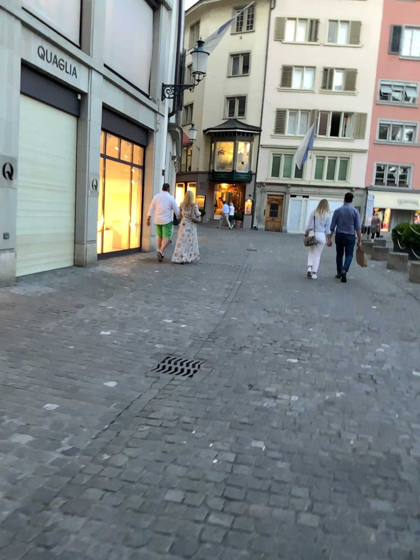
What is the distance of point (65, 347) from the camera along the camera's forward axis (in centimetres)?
414

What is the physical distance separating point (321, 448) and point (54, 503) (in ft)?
4.68

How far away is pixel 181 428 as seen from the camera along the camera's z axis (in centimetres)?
280

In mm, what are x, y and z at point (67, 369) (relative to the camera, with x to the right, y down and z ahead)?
(-1104, 749, 3645)

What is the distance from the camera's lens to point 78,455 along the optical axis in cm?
244

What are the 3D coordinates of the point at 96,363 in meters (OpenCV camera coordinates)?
(-0.93, 0.74, 3.85)

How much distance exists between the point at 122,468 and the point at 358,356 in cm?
281

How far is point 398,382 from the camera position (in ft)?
12.4

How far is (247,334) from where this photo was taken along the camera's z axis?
4.98 m

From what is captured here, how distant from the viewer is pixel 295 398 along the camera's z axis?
334 cm

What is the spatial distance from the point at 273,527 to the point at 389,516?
54cm

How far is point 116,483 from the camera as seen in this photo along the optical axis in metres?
2.20

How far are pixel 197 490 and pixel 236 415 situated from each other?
869mm

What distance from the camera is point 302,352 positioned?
14.6 ft

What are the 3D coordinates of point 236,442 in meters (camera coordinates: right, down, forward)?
(0.15, 0.96, 2.66)

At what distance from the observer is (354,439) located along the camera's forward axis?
2742 mm

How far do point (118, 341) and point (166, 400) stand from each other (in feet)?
4.62
